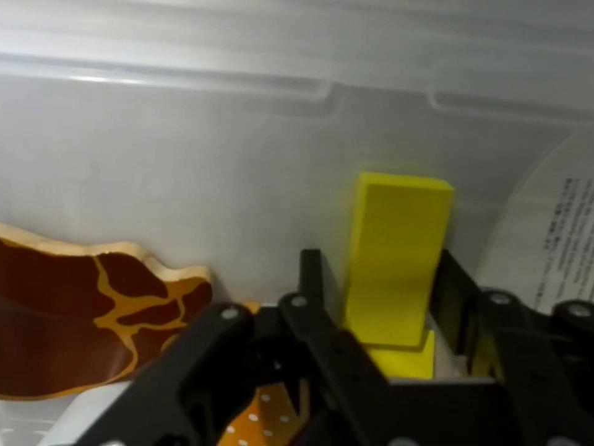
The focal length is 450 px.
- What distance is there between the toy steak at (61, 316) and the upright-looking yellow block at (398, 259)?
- roughly 12.0 centimeters
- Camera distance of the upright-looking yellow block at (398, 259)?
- roughly 15.6 centimeters
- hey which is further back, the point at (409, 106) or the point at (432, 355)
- the point at (432, 355)
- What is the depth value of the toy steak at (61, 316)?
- roughly 15.9 centimeters
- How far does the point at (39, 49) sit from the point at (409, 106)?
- roughly 12.2 centimeters
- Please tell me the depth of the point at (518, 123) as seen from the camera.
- roughly 15.5 centimeters
